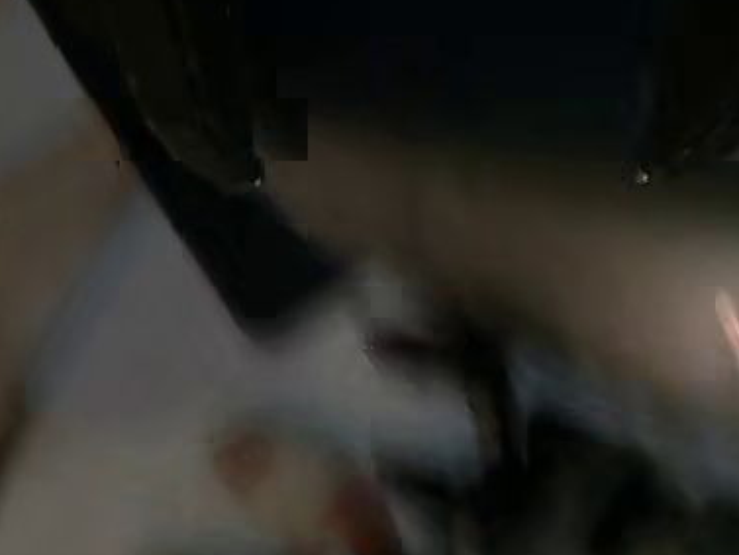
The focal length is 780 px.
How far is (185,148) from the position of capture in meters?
0.096

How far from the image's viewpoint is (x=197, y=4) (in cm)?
7.4

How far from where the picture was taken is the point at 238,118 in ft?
0.310

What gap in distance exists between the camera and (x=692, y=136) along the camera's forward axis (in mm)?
101

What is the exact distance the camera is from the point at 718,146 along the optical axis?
0.327ft

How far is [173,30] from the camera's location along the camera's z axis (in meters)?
0.075

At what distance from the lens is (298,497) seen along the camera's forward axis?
987 millimetres
